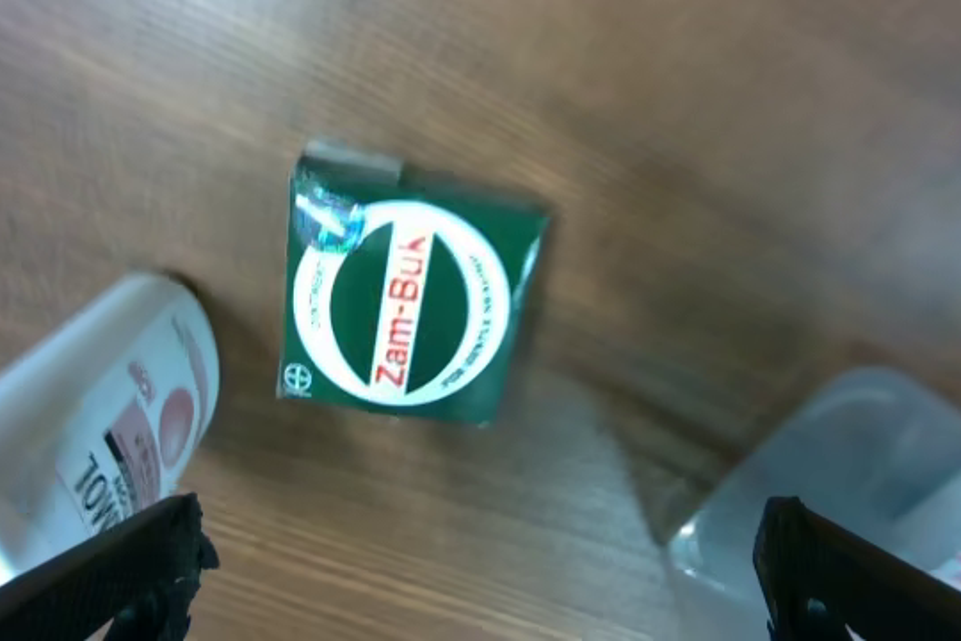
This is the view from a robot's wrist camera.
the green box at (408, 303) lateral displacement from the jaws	left 1.9 cm
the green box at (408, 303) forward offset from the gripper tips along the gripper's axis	6.7 cm
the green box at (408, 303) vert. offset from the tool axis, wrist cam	up 1.0 cm
